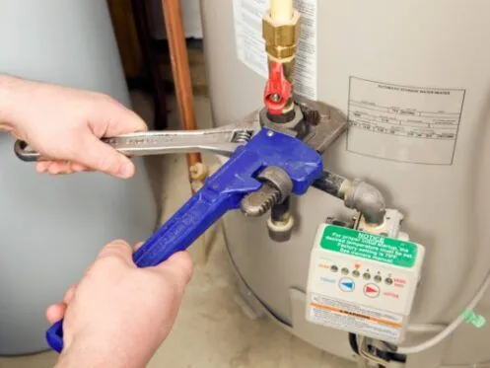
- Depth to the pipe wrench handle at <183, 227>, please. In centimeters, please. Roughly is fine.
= 103
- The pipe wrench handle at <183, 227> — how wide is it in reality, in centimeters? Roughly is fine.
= 3
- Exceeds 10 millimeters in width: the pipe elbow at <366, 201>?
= Yep.
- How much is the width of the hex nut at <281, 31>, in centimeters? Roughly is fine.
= 3
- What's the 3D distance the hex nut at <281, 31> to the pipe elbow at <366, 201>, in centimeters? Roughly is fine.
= 19
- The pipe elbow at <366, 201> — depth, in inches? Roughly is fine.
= 42
